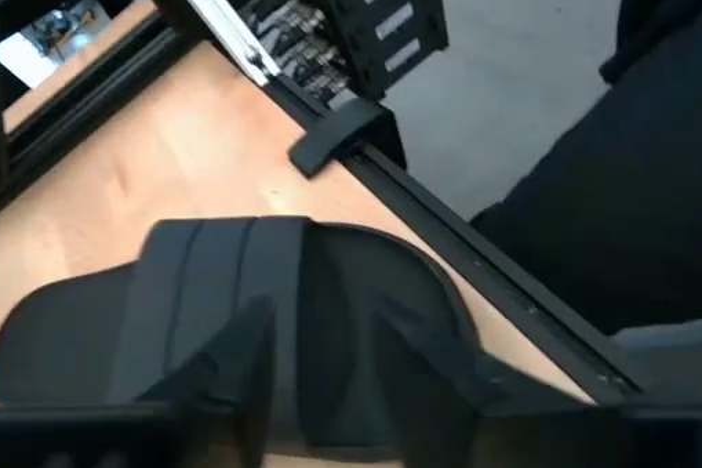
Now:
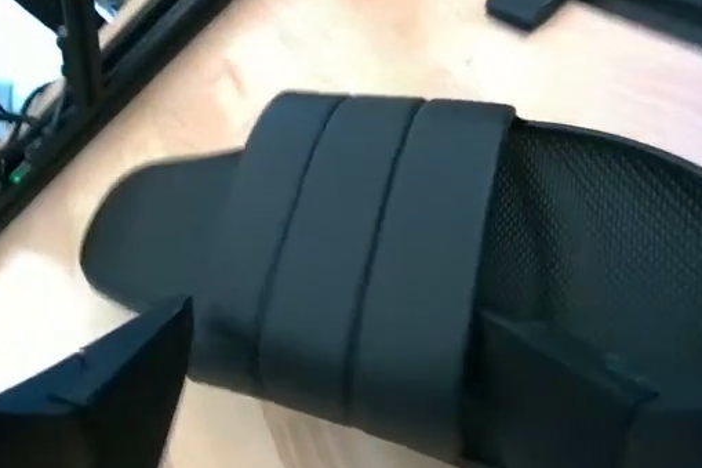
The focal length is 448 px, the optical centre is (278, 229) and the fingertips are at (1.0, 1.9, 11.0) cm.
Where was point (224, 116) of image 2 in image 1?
[110, 210]
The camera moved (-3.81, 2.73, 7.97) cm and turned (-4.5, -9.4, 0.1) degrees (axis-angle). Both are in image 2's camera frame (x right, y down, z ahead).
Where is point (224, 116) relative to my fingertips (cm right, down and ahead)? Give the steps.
Same point in image 1: (110, 210)
Lens distortion: small
Without the rotation = (110, 210) rotated by (4.5, 9.4, -0.1) degrees = (189, 176)
Parallax in y = 176 − 116 = 60 px
Pixels from centre = 176 − 229 = -53 px
Depth = (focal length × move down − pixels from centre × move ahead) ÷ parallax = (448 × 2.73 − (-53) × 7.97) ÷ 60 = (1223.04 − (-422.41)) ÷ 60 = 1645.45 ÷ 60 = 27.4 cm
Right of the camera = (x − centre x) × depth ÷ focal length = (224 − 278) × 27.4 ÷ 448 = -3.3 cm
Down from the camera = (y − centre y) × depth ÷ focal length = (116 − 229) × 27.4 ÷ 448 = -6.9 cm
From the fingertips = (right, down, depth) − fingertips = (-3.3, -6.9, 27.4) − (1.0, 1.9, 11.0) = (-4.3, -8.8, 16.4) cm
Between the fingers? no
